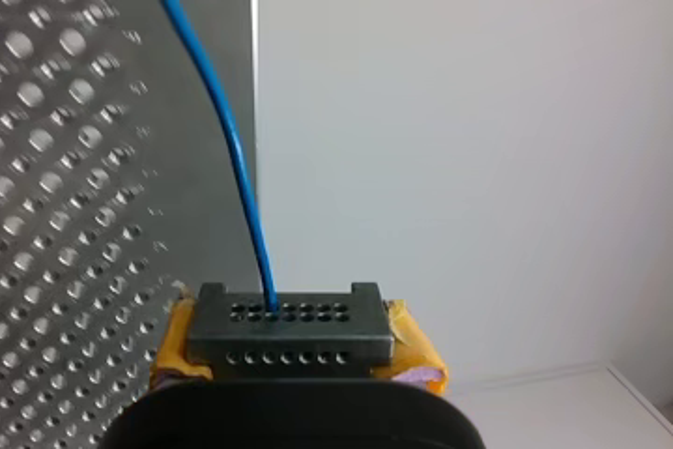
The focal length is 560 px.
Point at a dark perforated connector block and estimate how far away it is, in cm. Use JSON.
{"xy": [324, 337], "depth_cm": 11.0}
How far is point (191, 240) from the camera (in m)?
0.280
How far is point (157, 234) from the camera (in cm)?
27.5
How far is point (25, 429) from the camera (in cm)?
32.4
